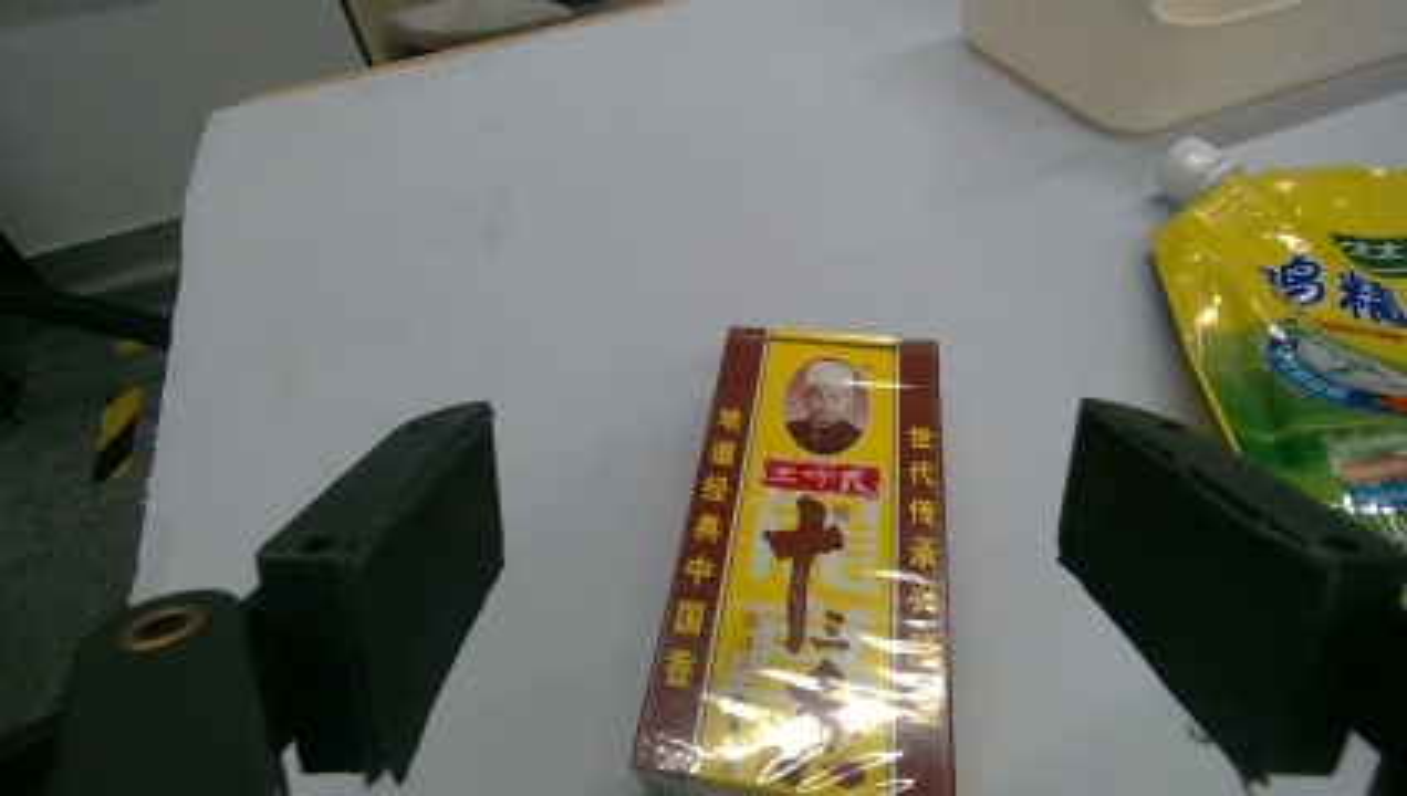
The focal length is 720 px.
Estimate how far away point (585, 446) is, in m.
0.213
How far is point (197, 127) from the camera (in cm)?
119.9
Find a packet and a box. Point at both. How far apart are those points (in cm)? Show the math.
Packet: pixel (1282, 247), depth ≈ 23.2 cm
Box: pixel (798, 704), depth ≈ 13.8 cm
Difference in the image plane ≈ 20.1 cm
Depth difference = 23.2 - 13.8 = 9.4 cm
Total distance = sqrt(difference in the image plane^2 + depth difference^2) = sqrt(20.1^2 + 9.4^2) = 22.2 cm
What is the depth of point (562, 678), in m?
0.168
